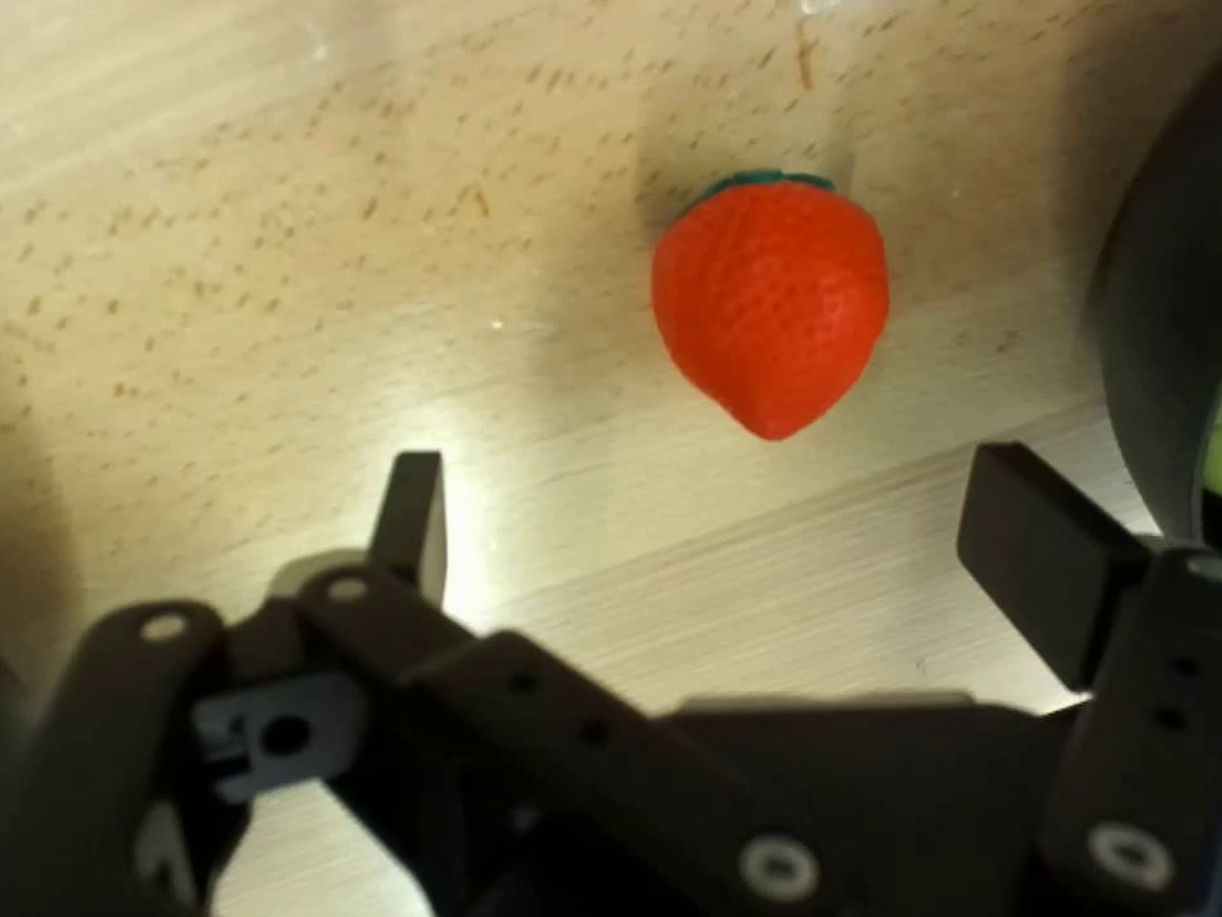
Could you tell me whether the strawberry would fit into a gap 80 mm wide? Format: JSON -> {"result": true}
The strawberry — depth in mm? Format: JSON -> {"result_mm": 162}
